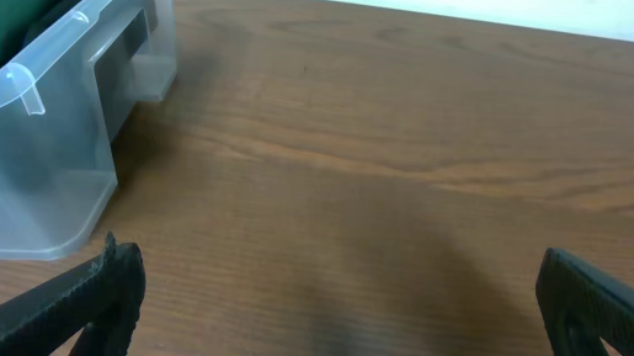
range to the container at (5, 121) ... 18.6cm
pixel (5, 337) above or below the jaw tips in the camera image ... below
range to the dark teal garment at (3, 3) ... 23.8cm
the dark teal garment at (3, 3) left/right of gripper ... left
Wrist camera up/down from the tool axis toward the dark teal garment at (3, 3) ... up
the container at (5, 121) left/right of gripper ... left
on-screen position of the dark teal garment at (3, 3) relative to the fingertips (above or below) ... above
